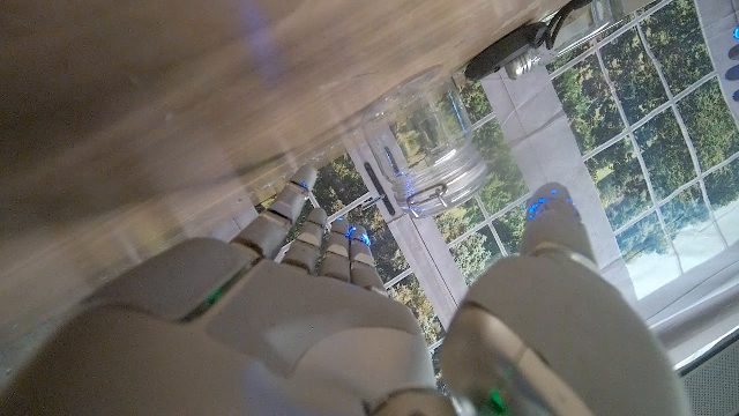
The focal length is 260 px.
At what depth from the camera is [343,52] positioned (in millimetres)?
81

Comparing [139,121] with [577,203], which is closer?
[139,121]

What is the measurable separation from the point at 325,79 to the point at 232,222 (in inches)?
21.57

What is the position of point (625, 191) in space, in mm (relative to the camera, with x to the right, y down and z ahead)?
(620, -59, 637)

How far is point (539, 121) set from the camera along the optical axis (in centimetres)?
59.9

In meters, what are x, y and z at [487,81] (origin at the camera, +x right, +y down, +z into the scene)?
(0.255, -0.280, 0.577)

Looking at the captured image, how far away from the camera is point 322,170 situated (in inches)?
22.12

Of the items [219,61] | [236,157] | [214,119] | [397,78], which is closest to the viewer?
[219,61]

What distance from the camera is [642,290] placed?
679 millimetres

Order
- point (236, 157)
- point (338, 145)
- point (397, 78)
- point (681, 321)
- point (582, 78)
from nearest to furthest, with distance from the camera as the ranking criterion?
point (236, 157) → point (397, 78) → point (338, 145) → point (582, 78) → point (681, 321)

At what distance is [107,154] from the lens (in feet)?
0.206

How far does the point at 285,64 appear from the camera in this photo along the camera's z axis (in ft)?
0.224

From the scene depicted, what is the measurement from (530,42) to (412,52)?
0.181 meters

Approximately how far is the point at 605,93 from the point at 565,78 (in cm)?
10.8

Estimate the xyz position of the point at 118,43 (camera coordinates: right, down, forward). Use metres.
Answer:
(-0.037, -0.023, 0.037)

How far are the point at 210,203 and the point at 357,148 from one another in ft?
1.253

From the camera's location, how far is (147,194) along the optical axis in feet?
0.357

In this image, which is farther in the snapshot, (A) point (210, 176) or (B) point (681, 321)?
(B) point (681, 321)

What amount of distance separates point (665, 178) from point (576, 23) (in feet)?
2.170

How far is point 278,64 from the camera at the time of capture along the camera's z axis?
0.066 metres

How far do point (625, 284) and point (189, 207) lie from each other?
3.082 feet

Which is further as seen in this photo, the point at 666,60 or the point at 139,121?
the point at 666,60

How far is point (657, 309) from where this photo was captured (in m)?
0.691
